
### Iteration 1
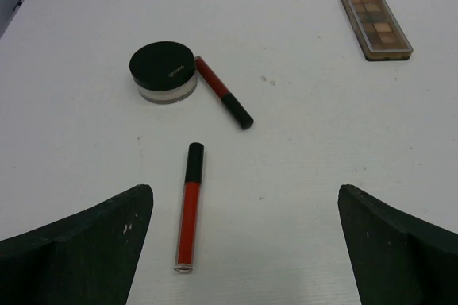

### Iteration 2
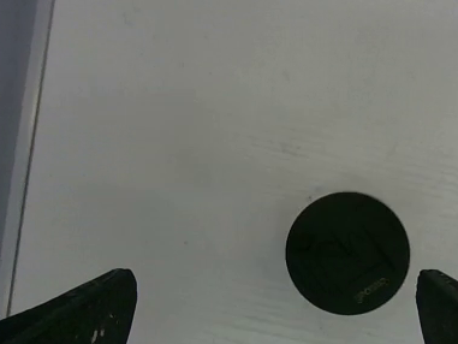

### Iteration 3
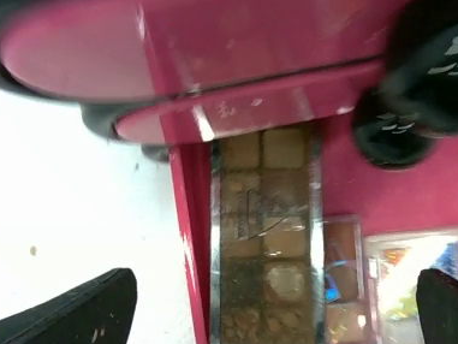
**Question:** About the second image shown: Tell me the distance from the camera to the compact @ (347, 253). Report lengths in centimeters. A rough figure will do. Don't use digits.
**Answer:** twenty-two centimetres

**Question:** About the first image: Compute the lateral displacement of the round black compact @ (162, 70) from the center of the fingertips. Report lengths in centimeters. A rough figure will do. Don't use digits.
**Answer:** eight centimetres left

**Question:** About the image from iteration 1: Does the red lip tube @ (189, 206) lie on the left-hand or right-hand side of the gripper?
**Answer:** left

